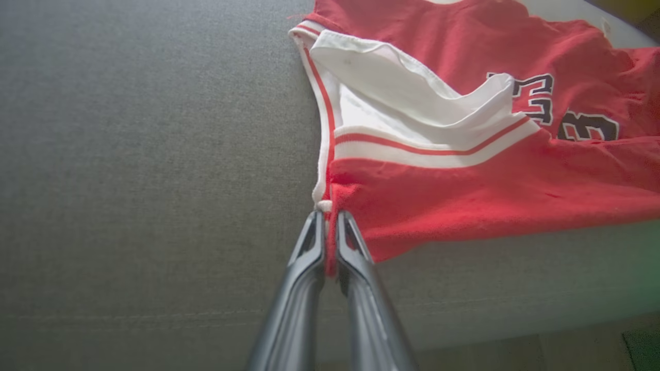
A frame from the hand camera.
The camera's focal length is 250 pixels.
Need depth of the surface at x=417, y=128 from the camera.
About 151 mm.
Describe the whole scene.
A red sleeveless jersey with white and red striped trim and dark lettering lies on a grey fabric surface. Two metal gripper fingers reach in from the bottom and are at the edge of the jersey. Part of the floor is visible in the lower right corner.
What's the camera's distance to the garment at pixel x=463, y=206?
Its depth is about 145 mm.
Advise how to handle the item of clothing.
Pinch the fabric edge and lift gently.
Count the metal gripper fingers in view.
Two fingers
